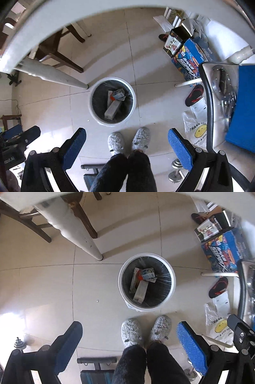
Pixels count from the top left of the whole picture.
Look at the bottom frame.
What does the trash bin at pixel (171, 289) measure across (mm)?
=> about 256 mm
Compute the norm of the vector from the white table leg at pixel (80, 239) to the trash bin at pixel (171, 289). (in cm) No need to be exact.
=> about 42 cm
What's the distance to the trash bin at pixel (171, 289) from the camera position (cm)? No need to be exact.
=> about 52 cm
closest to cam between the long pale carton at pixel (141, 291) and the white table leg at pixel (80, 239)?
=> the white table leg
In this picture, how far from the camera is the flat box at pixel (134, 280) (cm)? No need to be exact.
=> about 67 cm
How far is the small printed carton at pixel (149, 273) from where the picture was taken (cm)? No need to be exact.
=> about 64 cm
